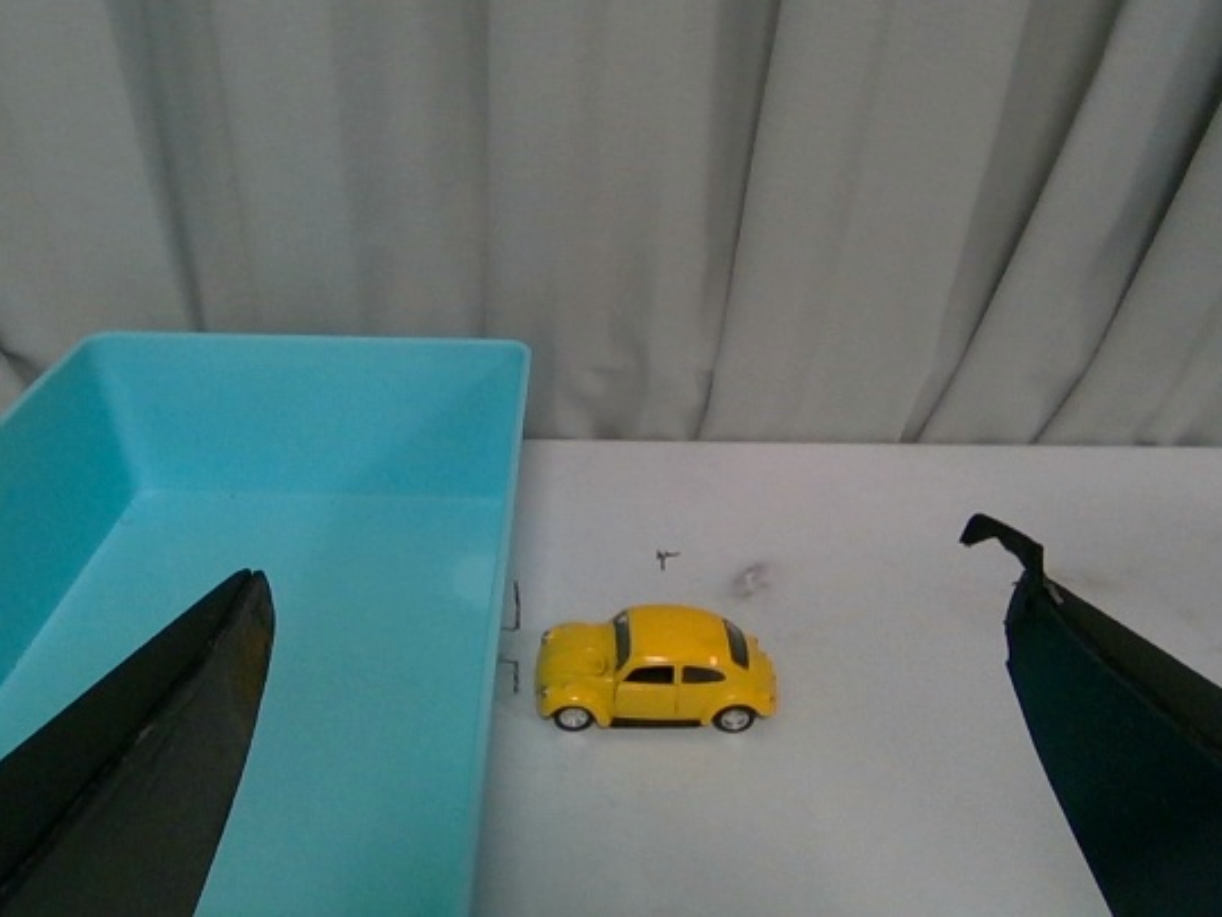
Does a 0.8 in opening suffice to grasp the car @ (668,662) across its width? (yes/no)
no
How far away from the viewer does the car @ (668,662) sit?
14.7 in
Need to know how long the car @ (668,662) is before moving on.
4.0 in
